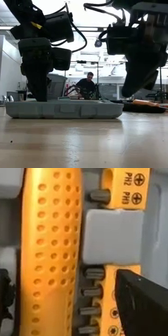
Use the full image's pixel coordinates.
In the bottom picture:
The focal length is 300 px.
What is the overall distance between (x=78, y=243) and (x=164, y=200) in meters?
0.051

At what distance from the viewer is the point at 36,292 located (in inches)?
4.03

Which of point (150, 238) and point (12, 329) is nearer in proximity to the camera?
point (12, 329)

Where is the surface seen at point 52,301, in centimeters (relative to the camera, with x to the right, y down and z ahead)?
(-1.1, 1.7, 10.3)

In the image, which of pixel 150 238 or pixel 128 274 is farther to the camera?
pixel 150 238

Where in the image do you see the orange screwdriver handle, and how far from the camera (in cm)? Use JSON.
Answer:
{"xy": [50, 246], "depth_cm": 9.9}

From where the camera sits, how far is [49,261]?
0.100 metres

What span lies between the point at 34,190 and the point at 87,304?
5.4 centimetres

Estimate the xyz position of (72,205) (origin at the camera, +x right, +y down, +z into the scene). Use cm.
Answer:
(-0.4, -1.6, 9.9)

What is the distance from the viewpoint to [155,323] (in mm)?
83

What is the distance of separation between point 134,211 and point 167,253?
1.33 inches

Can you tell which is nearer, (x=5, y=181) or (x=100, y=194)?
(x=5, y=181)

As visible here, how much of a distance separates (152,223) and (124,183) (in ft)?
0.090

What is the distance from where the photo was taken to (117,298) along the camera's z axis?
0.110 meters

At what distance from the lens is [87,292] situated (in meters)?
0.119

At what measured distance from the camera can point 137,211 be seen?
11.8 cm

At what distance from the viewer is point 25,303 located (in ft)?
0.334

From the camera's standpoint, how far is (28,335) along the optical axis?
104mm
